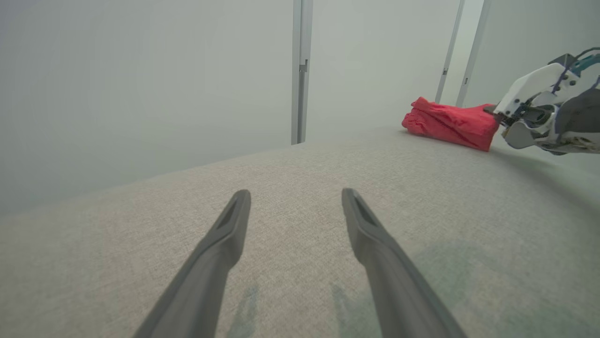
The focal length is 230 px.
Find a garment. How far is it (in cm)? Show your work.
Location: (447, 123)
Edges: (411, 109), (496, 130)
Size in the image = sqrt((496 - 411)^2 + (130 - 109)^2) = 88 px
Actual size: about 15.0 cm
Distance = focal length * actual size / size in the image = 230 * 15.0 / 88 = 39.2 cm
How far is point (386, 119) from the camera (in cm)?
105.2
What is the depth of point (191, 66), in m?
0.499
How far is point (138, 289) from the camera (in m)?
0.123
